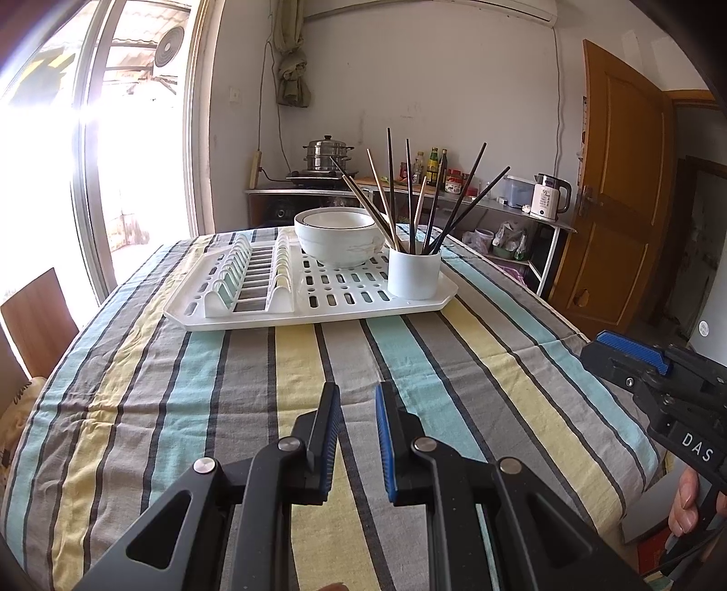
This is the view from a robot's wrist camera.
Looking through the camera, the point at column 196, row 178 is about 3.7 ft away.
The point at column 438, row 299 appears at a camera distance of 1.2 ft.
The estimated depth of the point at column 516, row 222 from the camera is 4.7 ft.
The picture puts the point at column 308, row 173 at a depth of 4.6 ft.
Checking the point at column 465, row 318 against the point at column 273, row 189, the one with less depth is the point at column 465, row 318.
The camera's distance to the point at column 534, row 265 comes out to 4.8 ft.
